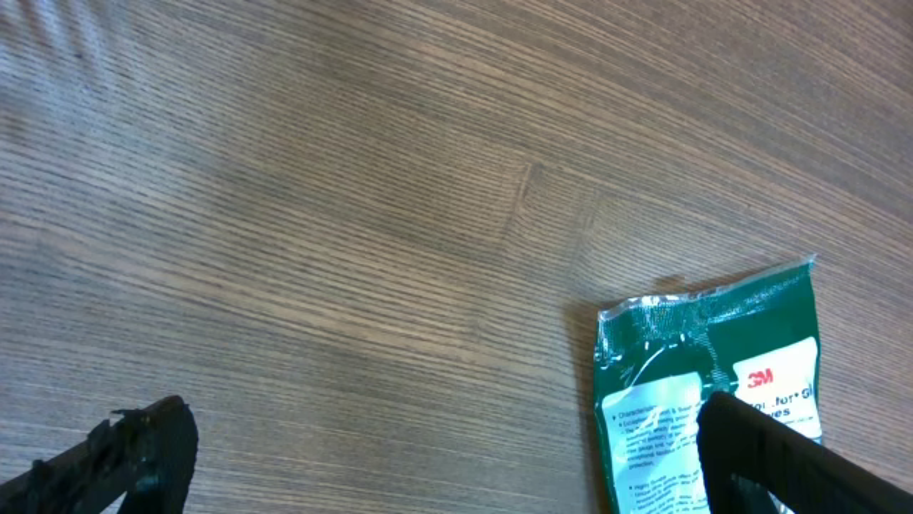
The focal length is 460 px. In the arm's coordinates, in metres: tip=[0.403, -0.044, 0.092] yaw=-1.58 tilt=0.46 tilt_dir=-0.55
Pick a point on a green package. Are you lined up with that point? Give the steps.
Green package: pixel (689, 344)
Going straight down, the gripper lands at: (393, 323)
Gap right in the picture: about 0.141 m
Gap up in the picture: about -0.014 m
Picture right, in the arm's axes = (cos(yaw), sin(yaw)) = (cos(-1.58), sin(-1.58)) = (-0.009, -1.000)
Picture up, in the arm's axes = (-sin(yaw), cos(yaw)) = (1.000, -0.009)
Move = gap right * picture right + gap up * picture up = 0.141 * (-0.009, -1.000) + (-0.014) * (1.000, -0.009) = (-0.015, -0.141) m
Target = tip + move = (0.403, -0.044) + (-0.015, -0.141) = (0.388, -0.185) m
Distance to move = sqrt((-0.015)^2 + (-0.141)^2) = 0.142 m
Lined up (within 0.02 m)? 0.142 >= 0.02, so no
